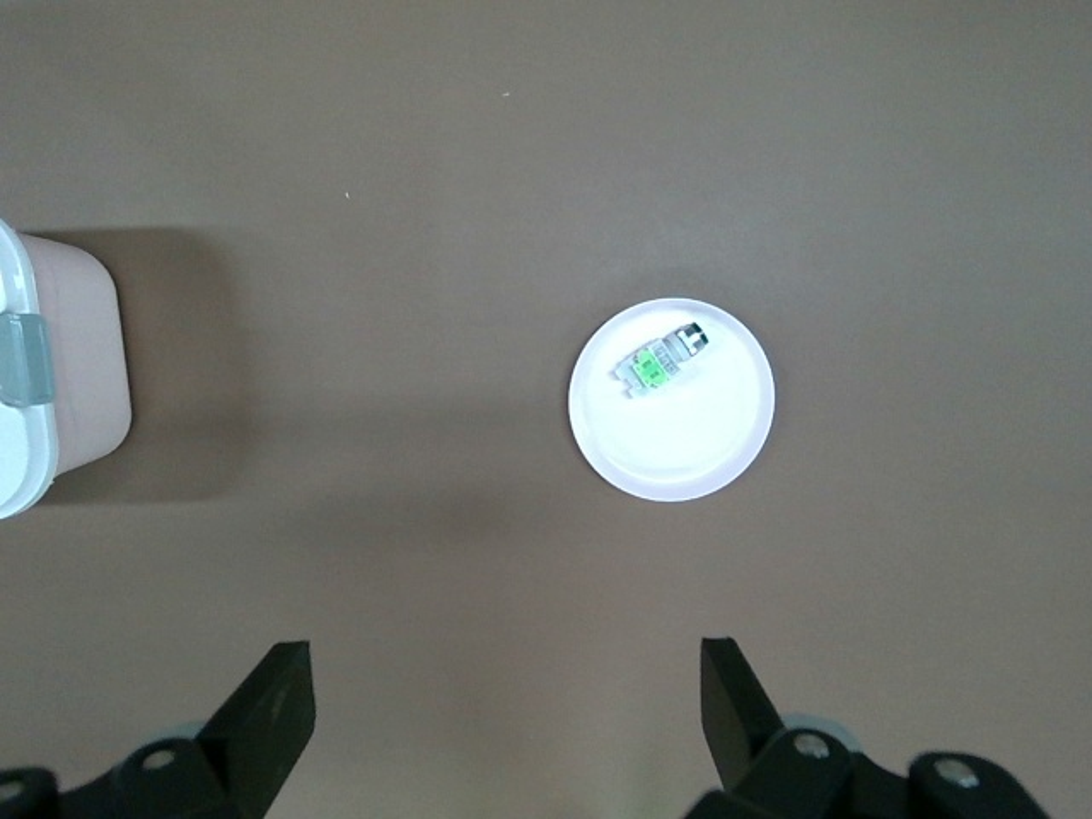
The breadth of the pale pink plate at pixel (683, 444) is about 186mm.
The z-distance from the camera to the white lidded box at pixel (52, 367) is 482mm.
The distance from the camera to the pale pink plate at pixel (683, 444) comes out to 611mm.
